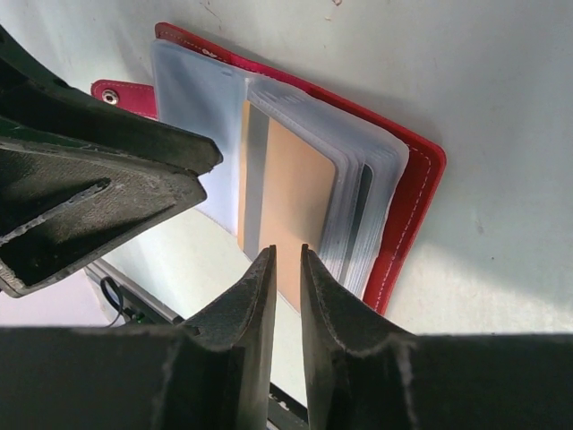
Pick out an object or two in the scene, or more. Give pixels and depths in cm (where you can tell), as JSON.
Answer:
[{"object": "snap", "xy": [115, 96]}, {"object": "tan card", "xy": [296, 202], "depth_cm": 14.9}]

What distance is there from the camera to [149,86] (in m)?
0.229

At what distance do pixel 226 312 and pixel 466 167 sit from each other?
8.2 centimetres

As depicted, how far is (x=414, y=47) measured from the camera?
11.1 centimetres

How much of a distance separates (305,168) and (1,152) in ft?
0.360

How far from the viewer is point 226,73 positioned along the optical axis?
16.5cm

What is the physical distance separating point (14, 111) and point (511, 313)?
20.9 cm

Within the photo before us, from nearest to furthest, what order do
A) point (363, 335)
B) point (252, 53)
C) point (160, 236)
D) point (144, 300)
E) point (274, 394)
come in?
point (363, 335) < point (252, 53) < point (274, 394) < point (160, 236) < point (144, 300)

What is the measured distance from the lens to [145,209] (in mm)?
153

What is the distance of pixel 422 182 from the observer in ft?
0.411

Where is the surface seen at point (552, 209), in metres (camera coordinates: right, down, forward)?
(0.072, -0.002, 0.103)

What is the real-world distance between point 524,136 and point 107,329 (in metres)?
0.107

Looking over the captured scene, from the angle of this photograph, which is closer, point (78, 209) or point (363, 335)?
point (363, 335)

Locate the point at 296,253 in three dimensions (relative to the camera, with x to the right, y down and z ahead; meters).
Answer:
(0.004, 0.016, 0.162)

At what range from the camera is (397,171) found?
0.123 meters

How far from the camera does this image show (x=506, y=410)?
29 mm

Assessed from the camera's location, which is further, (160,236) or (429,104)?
(160,236)

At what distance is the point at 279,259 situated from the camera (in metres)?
0.175
